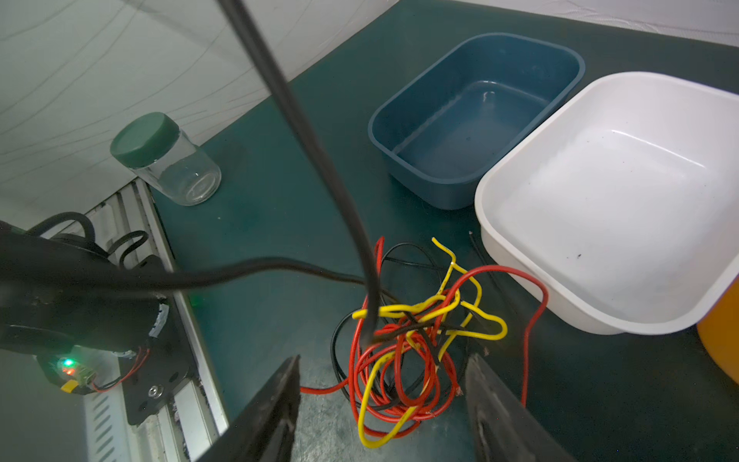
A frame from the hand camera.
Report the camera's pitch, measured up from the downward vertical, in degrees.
~35°.
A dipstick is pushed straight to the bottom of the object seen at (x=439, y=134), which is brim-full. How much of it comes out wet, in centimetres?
~6.2 centimeters.
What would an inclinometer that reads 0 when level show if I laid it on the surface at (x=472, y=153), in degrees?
~1°.
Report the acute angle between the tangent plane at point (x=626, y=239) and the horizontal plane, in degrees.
~2°.
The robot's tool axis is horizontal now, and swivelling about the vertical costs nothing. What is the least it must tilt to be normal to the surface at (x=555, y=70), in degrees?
~9°.
